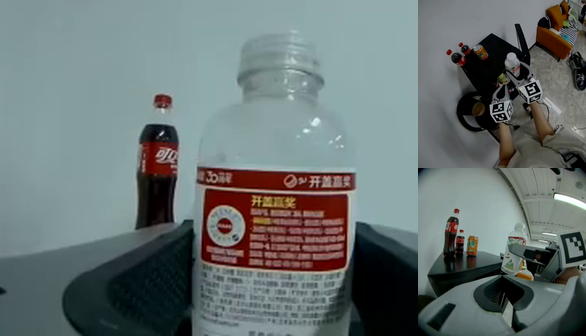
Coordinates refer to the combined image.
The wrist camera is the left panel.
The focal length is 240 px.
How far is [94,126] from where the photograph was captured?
694mm

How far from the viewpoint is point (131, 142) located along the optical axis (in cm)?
66.4

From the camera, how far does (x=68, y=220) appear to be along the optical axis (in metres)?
0.70

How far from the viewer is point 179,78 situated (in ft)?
2.10

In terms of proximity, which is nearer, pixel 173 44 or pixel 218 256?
pixel 218 256

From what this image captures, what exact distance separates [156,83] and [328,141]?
641 millimetres

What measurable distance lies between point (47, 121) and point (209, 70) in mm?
536

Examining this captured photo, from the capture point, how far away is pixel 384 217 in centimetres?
50.4

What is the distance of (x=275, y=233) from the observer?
0.291ft

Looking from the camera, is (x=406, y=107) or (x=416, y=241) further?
(x=406, y=107)

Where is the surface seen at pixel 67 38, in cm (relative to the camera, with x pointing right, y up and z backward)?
(-51.3, 41.0, -74.4)

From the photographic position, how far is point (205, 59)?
628 millimetres

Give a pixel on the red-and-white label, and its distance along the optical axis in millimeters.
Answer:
(275, 288), 90 millimeters

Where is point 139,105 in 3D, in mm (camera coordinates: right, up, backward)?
(-194, 162, -664)

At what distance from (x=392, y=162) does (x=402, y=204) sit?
0.360ft

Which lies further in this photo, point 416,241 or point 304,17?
point 304,17

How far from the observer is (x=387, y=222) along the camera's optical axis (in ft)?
1.64

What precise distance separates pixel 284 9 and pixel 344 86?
11.61 inches
